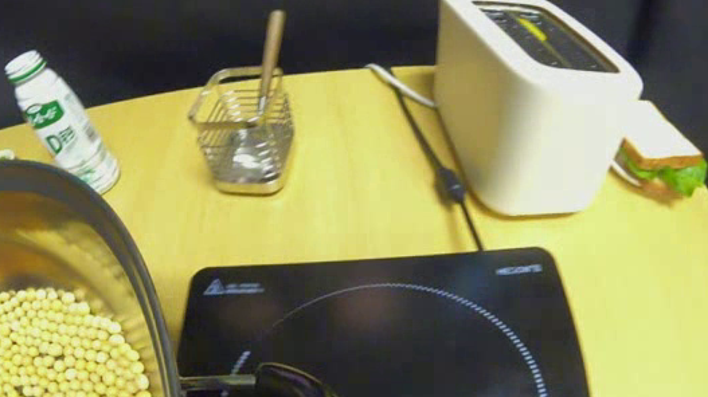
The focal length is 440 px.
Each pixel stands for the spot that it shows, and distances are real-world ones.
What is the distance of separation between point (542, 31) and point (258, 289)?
0.389m

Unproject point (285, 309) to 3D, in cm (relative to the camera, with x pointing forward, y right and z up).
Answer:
(28.4, -4.5, -8.7)

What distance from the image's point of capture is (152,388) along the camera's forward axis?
0.146 meters

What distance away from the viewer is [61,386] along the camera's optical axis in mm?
145

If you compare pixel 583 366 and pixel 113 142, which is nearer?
pixel 583 366

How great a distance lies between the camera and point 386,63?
2.554ft

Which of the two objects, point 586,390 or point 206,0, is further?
point 206,0

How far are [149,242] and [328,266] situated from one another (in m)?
0.211

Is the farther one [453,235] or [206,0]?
[206,0]

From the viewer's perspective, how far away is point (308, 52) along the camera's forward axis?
0.730 metres

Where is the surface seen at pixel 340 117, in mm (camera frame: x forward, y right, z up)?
(521, -13, 113)

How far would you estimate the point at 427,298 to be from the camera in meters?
0.286

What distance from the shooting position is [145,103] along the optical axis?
23.10 inches

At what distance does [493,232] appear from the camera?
380 millimetres

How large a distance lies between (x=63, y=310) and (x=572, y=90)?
1.176 feet

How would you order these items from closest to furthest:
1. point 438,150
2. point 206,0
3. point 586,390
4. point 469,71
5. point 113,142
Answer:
point 586,390
point 469,71
point 438,150
point 113,142
point 206,0

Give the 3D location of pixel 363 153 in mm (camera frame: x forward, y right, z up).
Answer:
(470, 11, 56)

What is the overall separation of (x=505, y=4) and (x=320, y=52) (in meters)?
0.411

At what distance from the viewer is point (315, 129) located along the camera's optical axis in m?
0.507

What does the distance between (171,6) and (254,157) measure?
16.94 inches

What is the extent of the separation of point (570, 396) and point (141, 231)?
1.407 feet

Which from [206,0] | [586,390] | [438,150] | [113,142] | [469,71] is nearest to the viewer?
[586,390]

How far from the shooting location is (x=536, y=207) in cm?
37.3
